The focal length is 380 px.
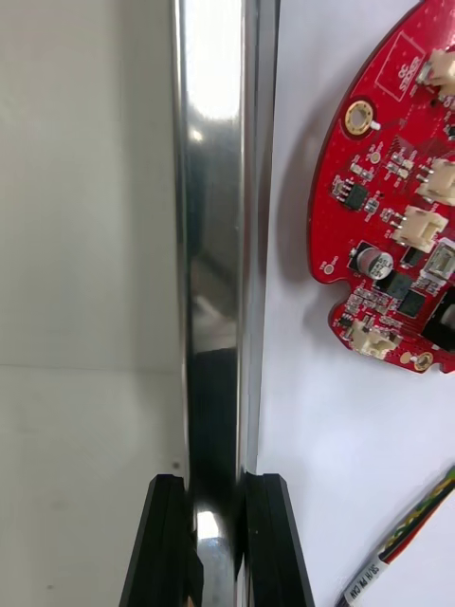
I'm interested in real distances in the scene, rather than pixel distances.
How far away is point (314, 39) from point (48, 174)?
81mm

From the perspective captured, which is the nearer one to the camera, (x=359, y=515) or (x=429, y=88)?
(x=429, y=88)

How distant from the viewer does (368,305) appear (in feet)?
0.375

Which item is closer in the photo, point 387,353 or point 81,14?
point 81,14

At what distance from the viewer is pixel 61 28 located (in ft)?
0.304

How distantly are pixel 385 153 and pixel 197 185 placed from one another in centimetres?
6.2

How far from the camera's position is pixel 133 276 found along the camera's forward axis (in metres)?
0.116

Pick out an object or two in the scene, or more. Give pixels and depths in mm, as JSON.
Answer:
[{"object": "circuit board", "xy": [389, 219], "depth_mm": 105}]

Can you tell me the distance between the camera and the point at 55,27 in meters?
0.093

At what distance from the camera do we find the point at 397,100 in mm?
94

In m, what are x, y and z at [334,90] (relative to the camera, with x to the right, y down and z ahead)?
(0.032, -0.059, 0.102)

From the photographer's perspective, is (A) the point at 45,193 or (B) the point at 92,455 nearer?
(A) the point at 45,193

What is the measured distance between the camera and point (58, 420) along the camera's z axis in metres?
0.131

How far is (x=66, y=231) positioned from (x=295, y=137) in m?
0.071

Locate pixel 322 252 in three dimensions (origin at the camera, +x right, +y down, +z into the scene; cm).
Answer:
(2.9, -1.4, 10.6)

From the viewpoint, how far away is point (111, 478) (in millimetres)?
140

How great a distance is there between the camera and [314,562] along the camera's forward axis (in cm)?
15.6
